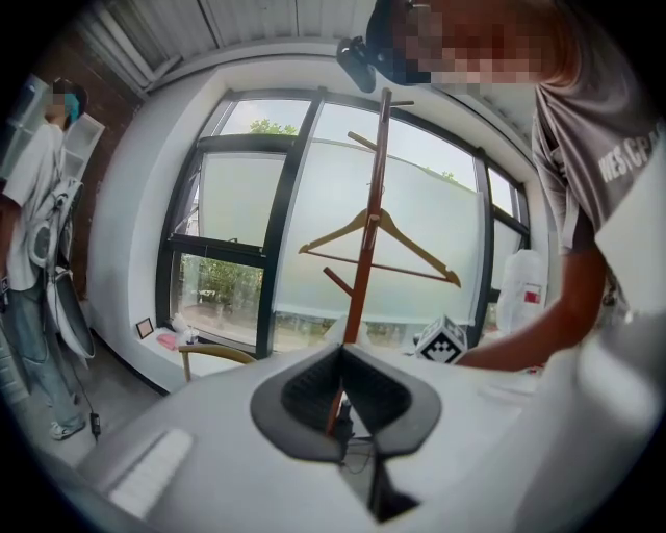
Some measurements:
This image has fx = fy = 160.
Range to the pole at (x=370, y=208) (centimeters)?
36.0
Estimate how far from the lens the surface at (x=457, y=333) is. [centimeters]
24.1
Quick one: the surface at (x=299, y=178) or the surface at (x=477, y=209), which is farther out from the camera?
surface at (x=477, y=209)
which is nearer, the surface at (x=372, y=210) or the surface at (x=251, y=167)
surface at (x=372, y=210)
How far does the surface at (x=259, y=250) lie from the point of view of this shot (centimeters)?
87.4
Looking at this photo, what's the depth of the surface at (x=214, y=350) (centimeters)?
49.0
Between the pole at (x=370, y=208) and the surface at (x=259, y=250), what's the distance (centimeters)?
74.4
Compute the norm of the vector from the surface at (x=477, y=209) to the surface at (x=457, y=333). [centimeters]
151.0
